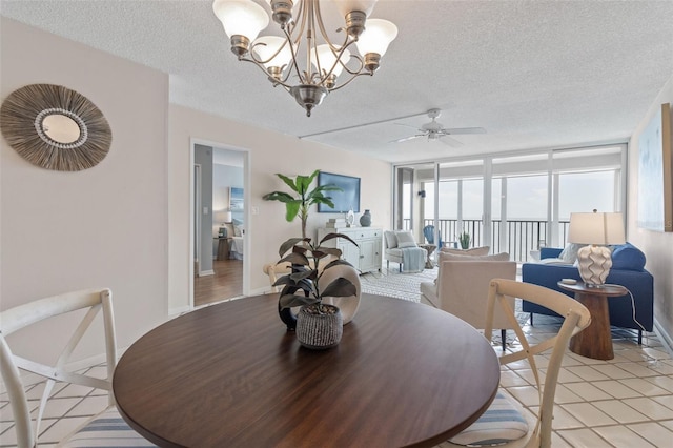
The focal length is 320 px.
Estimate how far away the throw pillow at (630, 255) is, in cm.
294.1
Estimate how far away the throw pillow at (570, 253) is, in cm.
404.7
